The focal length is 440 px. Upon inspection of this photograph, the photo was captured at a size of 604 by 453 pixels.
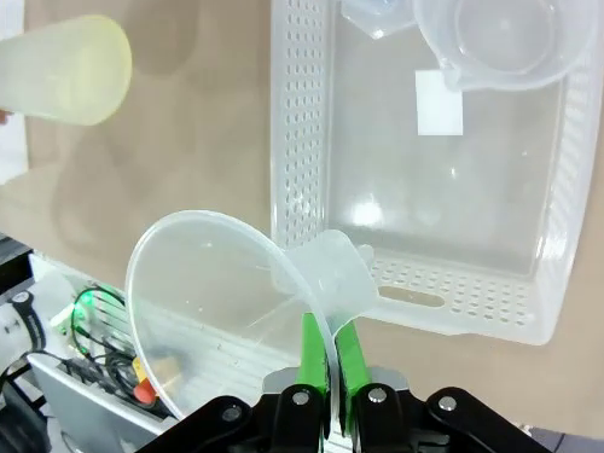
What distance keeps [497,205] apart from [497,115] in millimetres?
72

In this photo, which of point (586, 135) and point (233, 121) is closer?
point (586, 135)

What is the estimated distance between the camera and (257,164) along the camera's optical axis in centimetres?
40.4

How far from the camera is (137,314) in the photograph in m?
0.187

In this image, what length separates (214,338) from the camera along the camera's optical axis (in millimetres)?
192

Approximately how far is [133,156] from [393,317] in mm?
337

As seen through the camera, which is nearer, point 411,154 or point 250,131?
point 411,154

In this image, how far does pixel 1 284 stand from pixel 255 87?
7.879 ft

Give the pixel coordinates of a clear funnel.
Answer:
(212,283)

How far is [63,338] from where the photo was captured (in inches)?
31.53

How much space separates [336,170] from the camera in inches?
14.69

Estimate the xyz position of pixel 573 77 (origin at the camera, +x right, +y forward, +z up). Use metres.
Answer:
(0.184, 0.246, 0.102)

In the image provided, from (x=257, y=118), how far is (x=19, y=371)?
3072 mm

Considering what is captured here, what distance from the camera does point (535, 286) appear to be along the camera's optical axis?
0.315 meters

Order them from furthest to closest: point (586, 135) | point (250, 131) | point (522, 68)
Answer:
point (250, 131) > point (522, 68) > point (586, 135)

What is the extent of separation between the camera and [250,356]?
0.614 ft

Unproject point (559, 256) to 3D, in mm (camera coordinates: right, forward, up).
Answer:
(171, 255, -20)

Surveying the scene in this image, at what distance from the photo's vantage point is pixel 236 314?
0.188 m
